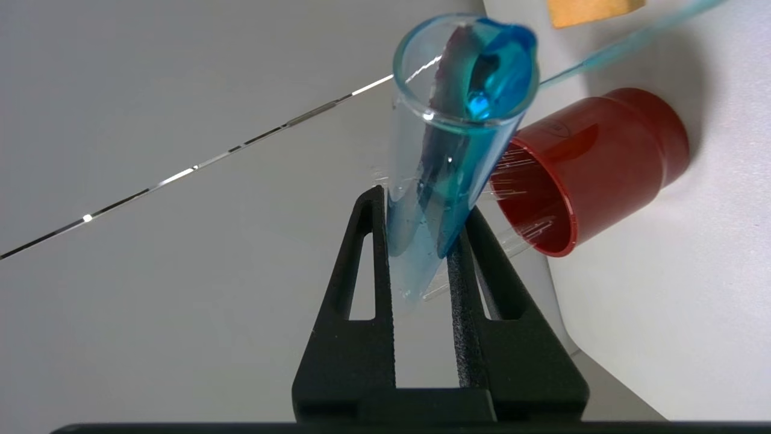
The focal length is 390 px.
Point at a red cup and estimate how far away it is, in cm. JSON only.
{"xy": [606, 148], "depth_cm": 21.2}
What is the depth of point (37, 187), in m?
0.29
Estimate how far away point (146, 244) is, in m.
0.33
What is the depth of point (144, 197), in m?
0.32
